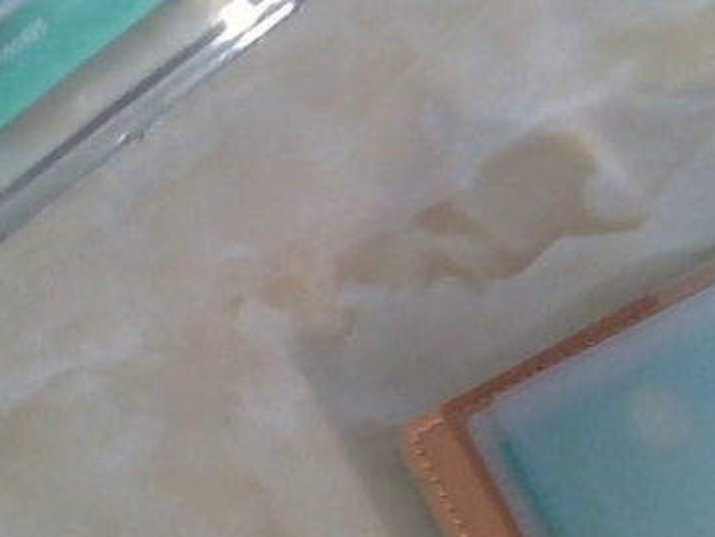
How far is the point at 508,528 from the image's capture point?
146mm

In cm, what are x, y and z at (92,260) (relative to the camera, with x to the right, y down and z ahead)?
(-6.0, -0.2, 17.2)

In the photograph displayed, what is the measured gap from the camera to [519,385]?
154 millimetres

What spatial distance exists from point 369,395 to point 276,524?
0.032 meters

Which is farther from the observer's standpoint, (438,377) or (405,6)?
(405,6)

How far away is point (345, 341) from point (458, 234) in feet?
0.108

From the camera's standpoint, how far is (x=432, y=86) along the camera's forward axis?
0.176 m

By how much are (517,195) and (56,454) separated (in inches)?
4.45

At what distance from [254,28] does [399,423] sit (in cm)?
9.5

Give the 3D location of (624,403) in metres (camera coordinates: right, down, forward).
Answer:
(0.049, 0.025, 0.148)

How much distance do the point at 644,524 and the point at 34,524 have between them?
121 millimetres

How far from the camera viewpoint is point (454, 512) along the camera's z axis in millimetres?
149

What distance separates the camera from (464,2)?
180 millimetres

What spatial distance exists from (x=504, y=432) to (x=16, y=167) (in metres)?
0.122

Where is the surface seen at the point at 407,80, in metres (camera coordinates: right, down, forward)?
(0.011, -0.042, 0.176)

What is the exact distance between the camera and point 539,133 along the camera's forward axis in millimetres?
171

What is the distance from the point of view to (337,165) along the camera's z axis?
17.3cm

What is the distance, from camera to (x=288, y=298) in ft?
0.546

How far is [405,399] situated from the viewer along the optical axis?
0.523ft
